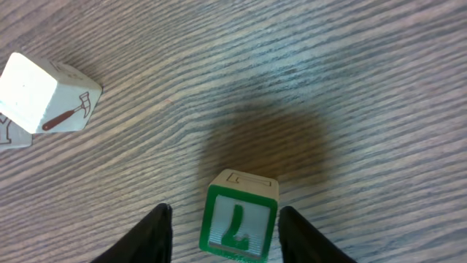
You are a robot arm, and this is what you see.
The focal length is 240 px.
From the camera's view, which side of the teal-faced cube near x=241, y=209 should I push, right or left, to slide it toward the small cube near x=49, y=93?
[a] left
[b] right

b

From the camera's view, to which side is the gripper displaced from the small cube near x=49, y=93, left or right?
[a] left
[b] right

b

